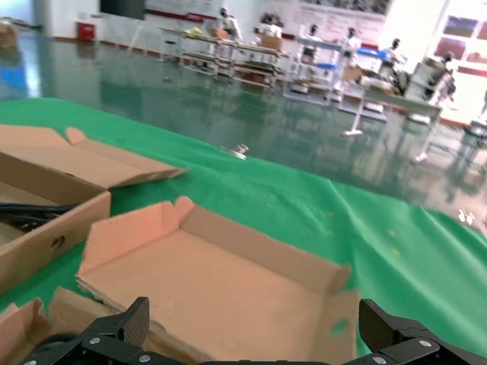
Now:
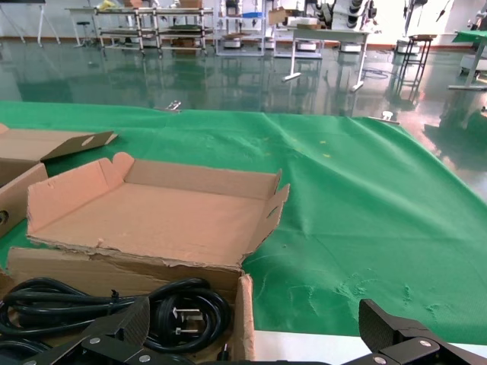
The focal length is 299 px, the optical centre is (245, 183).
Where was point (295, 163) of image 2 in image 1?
[360, 254]
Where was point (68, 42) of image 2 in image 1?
[153, 55]
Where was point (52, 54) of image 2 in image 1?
[137, 63]
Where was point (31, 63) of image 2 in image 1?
[117, 67]
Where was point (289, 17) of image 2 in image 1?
[363, 77]
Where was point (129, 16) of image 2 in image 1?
[212, 44]
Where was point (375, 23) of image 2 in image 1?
[452, 100]
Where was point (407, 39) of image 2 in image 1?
[483, 122]
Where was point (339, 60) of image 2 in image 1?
[404, 126]
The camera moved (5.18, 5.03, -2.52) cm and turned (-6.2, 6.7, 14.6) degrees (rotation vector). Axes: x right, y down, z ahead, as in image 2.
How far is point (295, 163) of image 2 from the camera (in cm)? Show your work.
In image 1: (360, 254)
Lens distortion: small
Without the rotation = (360, 254) rotated by (6.2, -6.7, -14.6) degrees = (330, 194)
Parallax in x = 330 - 295 = 35 px
Pixels from centre = 330 - 245 = 85 px
Depth = (focal length * move right - pixels from centre * move ahead) / parallax = (299 * 5.18 - 85 * (-2.52)) / 35 = (1548.82 - (-214.2)) / 35 = 1763.02 / 35 = 50.4 cm
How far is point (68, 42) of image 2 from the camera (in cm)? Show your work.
In image 1: (153, 55)
Lens distortion: small
Without the rotation = (153, 55) rotated by (6.2, -6.7, -14.6) degrees = (70, 43)
Parallax in x = 70 - 68 = 2 px, too small to triangulate
Depth ≈ 537.4 cm
